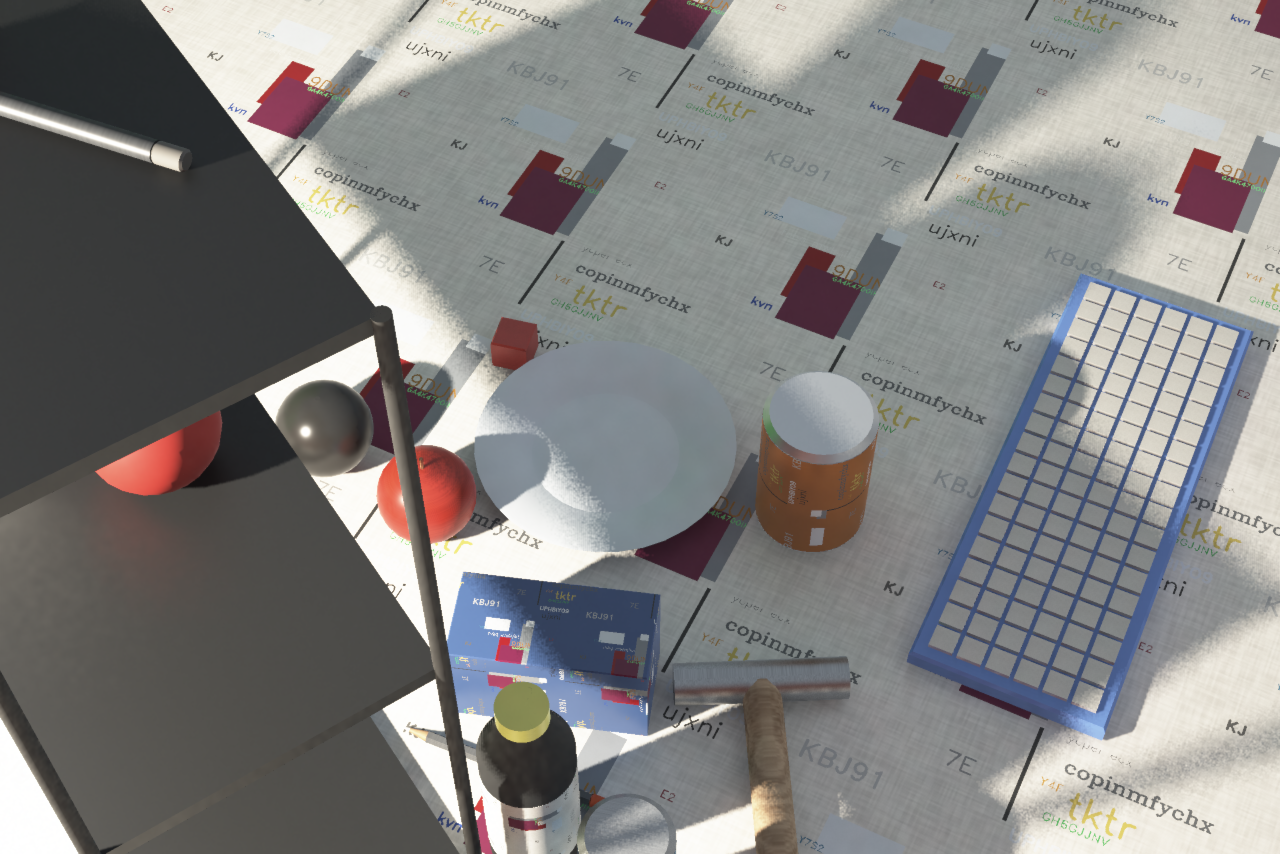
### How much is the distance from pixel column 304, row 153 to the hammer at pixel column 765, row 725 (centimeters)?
Approximately 62 cm

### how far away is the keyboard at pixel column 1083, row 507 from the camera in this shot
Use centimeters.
Approximately 127 cm

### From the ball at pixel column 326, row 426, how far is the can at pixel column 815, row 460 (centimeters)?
Approximately 33 cm

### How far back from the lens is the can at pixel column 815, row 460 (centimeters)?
Approximately 118 cm

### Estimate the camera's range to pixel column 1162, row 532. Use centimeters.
Approximately 126 cm

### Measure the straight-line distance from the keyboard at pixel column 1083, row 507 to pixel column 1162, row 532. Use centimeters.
Approximately 5 cm

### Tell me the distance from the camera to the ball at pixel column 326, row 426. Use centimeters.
Approximately 126 cm

